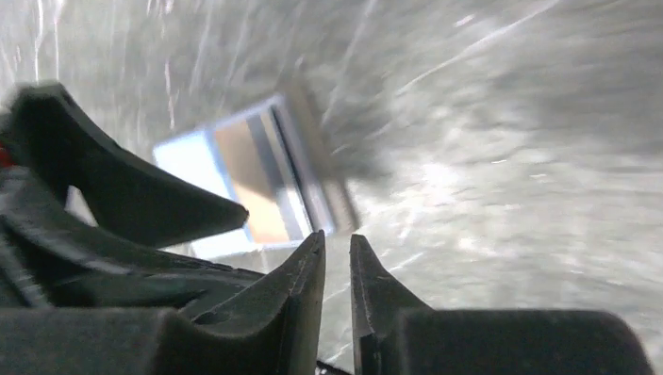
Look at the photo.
| far object the surface at (376, 24) vs the surface at (214, 79) | surface at (214, 79) |
| line length the surface at (114, 125) to the surface at (377, 5) (m) | 0.26 |
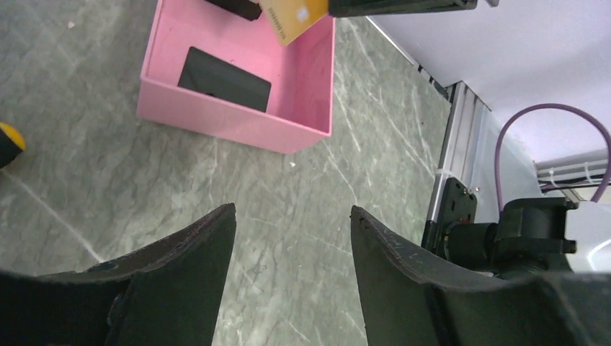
| far object the surface at (404, 334) vs the surface at (173, 191) | surface at (173, 191) |
| line length the surface at (404, 334) to the surface at (372, 28) (m) | 0.45 |
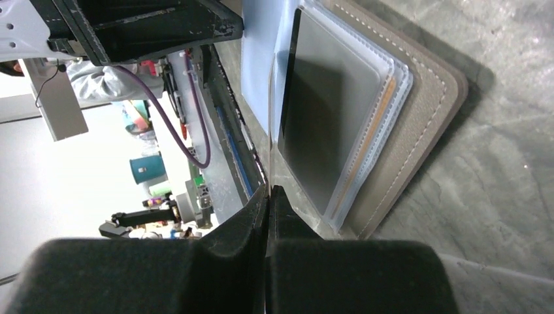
| far object the surface at (228, 93) vs the surface at (439, 147) | surface at (228, 93) |
| line length the surface at (64, 211) to the surface at (395, 173) (m) | 3.27 |
